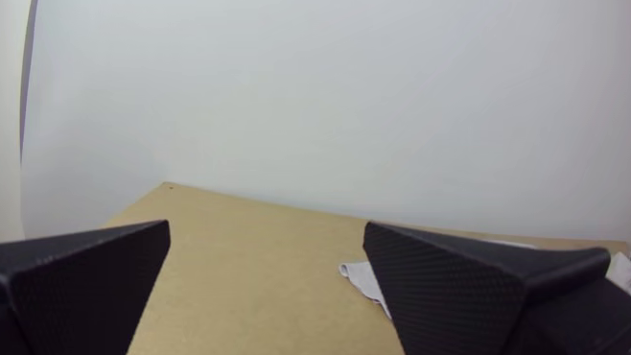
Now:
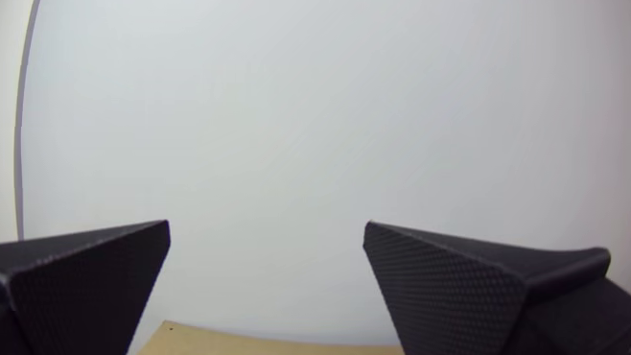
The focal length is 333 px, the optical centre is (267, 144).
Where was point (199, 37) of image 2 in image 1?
out of view
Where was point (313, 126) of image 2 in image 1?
out of view
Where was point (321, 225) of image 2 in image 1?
[338, 75]
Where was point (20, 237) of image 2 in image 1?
[22, 109]
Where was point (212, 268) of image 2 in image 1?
[221, 117]
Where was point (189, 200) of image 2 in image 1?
[205, 44]
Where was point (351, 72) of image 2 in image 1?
out of view
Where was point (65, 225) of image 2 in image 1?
[71, 86]
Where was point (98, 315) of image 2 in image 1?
on the gripper
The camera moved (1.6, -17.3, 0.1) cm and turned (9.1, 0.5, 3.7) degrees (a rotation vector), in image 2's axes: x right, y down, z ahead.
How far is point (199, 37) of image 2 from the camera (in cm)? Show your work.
Same point in image 1: out of view, so can't triangulate
Depth ≈ 56.2 cm
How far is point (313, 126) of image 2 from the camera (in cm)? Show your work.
Same point in image 1: out of view, so can't triangulate
Depth ≈ 54.7 cm
